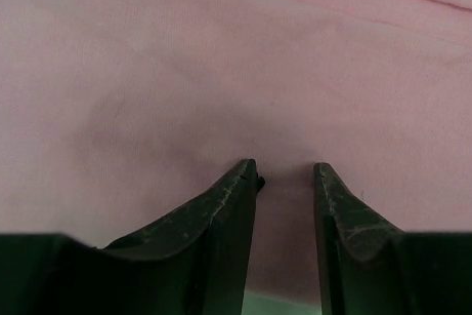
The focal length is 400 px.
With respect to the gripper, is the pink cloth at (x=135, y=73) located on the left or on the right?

Left.

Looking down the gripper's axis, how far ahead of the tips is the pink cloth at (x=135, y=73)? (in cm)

3.0 cm.

